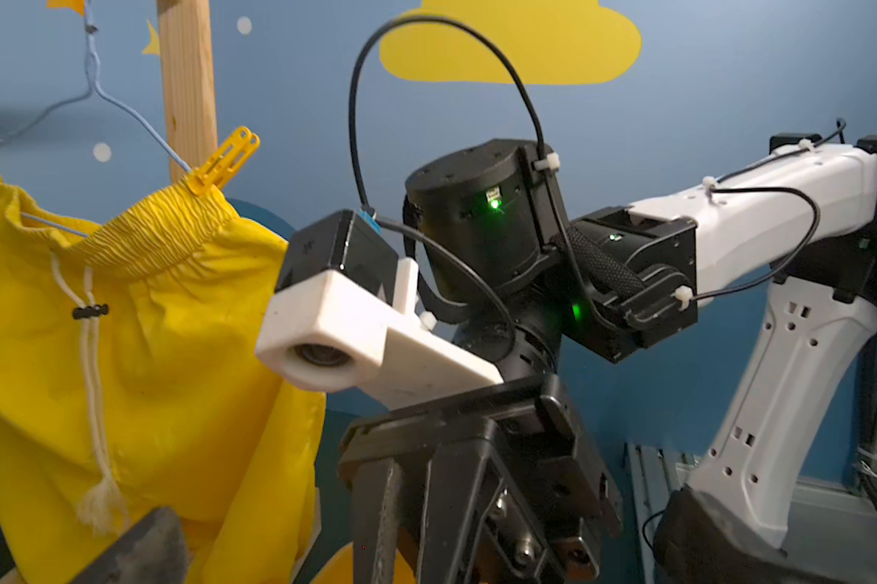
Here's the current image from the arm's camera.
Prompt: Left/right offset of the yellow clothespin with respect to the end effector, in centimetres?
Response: 14.6 centimetres to the left

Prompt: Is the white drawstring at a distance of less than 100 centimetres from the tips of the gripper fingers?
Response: Yes

